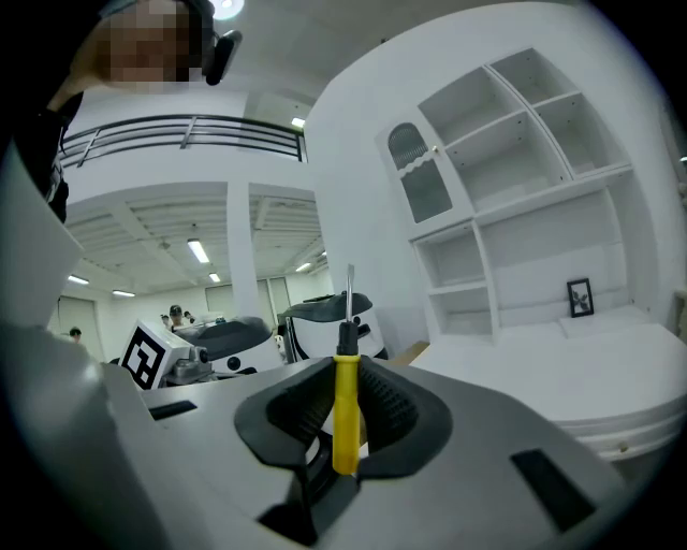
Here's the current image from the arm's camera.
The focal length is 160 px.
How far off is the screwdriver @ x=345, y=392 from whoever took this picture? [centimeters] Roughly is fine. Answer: 10 cm
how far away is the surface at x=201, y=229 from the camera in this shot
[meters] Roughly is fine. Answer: 2.41 m
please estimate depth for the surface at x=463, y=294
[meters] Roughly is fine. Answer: 0.80 m
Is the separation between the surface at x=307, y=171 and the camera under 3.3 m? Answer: yes
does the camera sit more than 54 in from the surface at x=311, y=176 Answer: yes
